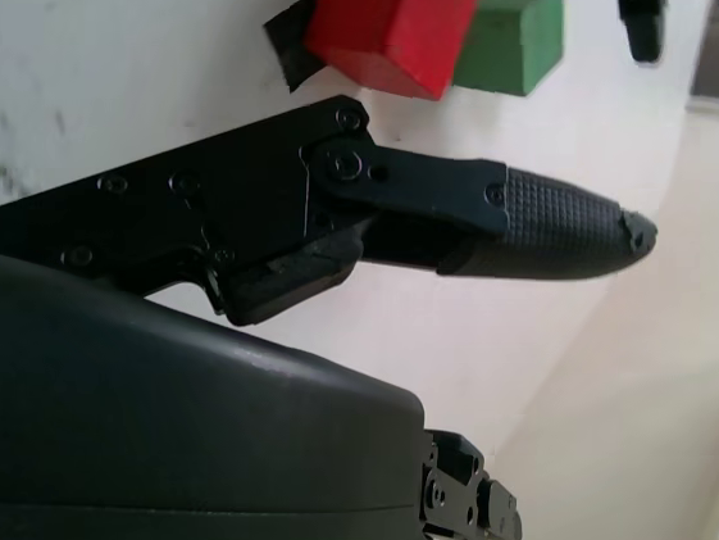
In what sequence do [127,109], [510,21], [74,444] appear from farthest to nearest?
[510,21] → [127,109] → [74,444]

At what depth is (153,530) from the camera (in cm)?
5.5

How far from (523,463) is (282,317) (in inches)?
14.74

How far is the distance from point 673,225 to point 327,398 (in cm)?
73.3

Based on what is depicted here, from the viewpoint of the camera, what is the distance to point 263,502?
0.07 m

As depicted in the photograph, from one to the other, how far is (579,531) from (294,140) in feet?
1.62

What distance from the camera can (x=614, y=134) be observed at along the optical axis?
1.575 feet

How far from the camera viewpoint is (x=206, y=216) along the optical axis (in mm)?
80

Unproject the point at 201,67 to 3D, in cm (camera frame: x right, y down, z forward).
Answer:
(-5.5, -7.1, 17.7)

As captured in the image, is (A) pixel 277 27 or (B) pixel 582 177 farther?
(B) pixel 582 177

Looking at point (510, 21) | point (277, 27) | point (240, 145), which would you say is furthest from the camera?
point (510, 21)

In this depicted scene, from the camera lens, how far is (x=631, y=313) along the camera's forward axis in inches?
23.21

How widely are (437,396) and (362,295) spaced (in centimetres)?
14.3

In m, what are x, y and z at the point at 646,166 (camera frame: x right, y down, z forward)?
(0.347, -0.126, 0.591)

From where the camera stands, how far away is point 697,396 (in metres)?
0.50

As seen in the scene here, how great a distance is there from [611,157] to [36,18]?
49.5cm

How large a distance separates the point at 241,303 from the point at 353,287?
0.19m

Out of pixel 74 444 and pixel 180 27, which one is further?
pixel 180 27

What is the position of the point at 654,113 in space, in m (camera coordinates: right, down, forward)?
(0.331, -0.176, 0.548)

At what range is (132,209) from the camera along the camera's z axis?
0.08 m

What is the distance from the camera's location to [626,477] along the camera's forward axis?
46.5 cm

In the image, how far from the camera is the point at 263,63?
194 mm

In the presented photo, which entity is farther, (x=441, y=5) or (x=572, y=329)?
(x=572, y=329)
